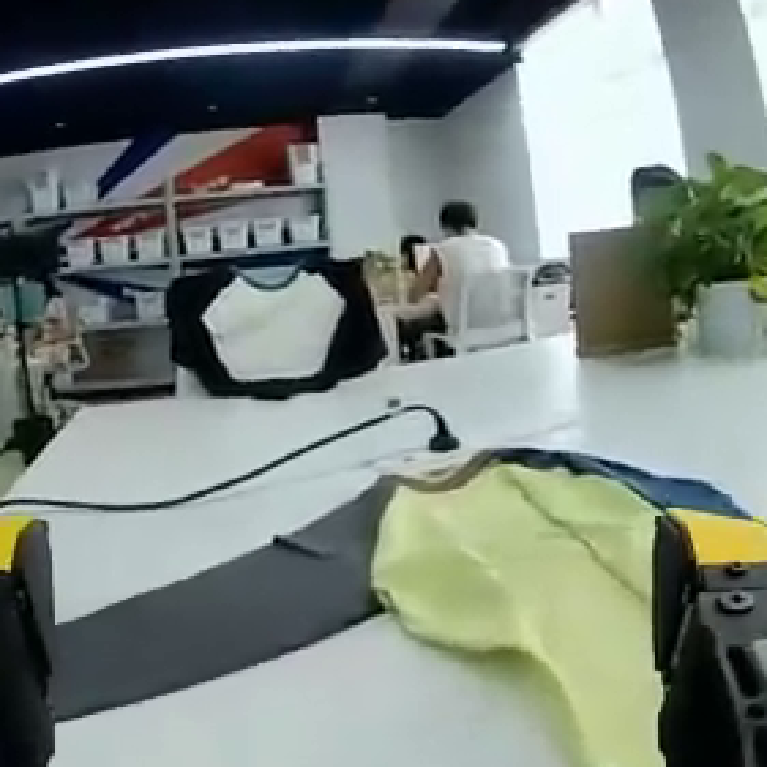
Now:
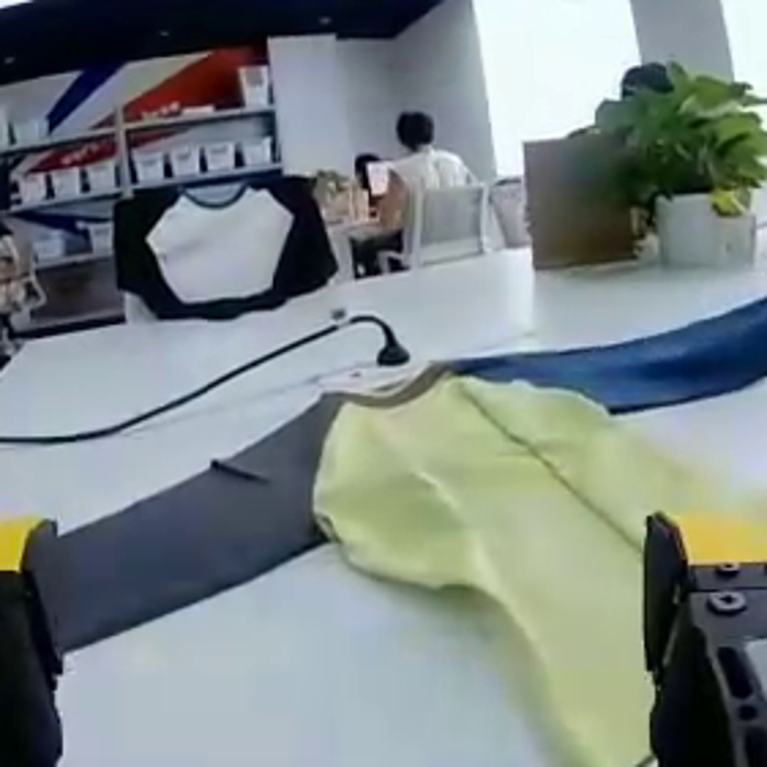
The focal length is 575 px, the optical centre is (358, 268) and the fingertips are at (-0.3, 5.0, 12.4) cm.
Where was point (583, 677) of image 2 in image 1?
[615, 728]
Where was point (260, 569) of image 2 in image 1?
[320, 635]
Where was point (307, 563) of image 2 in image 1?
[365, 631]
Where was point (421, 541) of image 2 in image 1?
[471, 611]
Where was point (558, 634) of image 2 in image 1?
[594, 693]
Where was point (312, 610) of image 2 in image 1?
[366, 672]
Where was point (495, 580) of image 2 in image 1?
[538, 643]
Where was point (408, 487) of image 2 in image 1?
[458, 563]
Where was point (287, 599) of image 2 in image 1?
[344, 662]
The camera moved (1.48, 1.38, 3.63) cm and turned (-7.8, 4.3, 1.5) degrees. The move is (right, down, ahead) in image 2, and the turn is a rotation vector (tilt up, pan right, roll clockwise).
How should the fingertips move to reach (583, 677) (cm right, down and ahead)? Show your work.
In image 1: (615, 728)
Lens distortion: too large to triangulate
Depth by eye ≈ 17.5 cm
Right of the camera ≈ 9.1 cm
Down from the camera ≈ 16.5 cm
Offset = (right, down, depth) − fingertips = (9.1, 16.5, 17.5) − (-0.3, 5.0, 12.4) = (9.4, 11.5, 5.1) cm
Would closing now pinch that exact spot? no
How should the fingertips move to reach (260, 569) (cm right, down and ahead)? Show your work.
In image 1: (320, 635)
Lens distortion: too large to triangulate
Depth by eye ≈ 28.9 cm
Right of the camera ≈ -5.5 cm
Down from the camera ≈ 16.9 cm
Offset = (right, down, depth) − fingertips = (-5.5, 16.9, 28.9) − (-0.3, 5.0, 12.4) = (-5.2, 11.9, 16.5) cm
Would closing now pinch that exact spot? no
